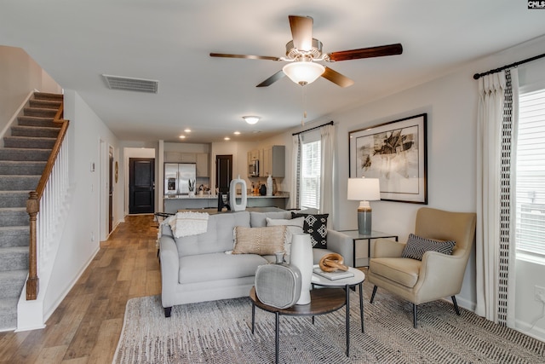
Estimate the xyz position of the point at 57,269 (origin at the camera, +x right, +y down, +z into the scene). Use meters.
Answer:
(-2.22, 0.91, 3.28)

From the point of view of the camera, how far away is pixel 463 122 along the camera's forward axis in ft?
10.8

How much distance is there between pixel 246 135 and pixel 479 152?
5687mm

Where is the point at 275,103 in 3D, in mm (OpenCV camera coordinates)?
(45, -1177, 4770)

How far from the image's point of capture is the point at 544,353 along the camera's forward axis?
241 cm

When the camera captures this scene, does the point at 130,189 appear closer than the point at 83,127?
No

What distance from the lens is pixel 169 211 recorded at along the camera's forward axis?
686cm

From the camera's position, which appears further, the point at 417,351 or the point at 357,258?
the point at 357,258

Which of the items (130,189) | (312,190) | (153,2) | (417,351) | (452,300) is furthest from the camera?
(130,189)

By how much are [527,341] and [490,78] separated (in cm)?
230

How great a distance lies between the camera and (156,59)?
3.01m

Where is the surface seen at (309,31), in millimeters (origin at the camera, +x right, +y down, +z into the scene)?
(233, -942, 1995)

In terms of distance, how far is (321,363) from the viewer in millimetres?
2246

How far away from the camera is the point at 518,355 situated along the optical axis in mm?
2369

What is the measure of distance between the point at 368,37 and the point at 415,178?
1.94 metres

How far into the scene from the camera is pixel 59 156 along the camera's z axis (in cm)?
360

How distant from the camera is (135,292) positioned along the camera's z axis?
3602mm

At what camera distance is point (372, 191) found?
4.03 metres

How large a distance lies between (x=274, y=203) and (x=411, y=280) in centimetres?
490

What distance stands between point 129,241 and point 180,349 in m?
4.62

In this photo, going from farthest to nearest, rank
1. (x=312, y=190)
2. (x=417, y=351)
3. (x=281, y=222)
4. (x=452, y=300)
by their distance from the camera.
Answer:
(x=312, y=190)
(x=281, y=222)
(x=452, y=300)
(x=417, y=351)

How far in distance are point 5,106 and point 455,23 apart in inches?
224

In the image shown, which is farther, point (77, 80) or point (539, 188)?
point (77, 80)
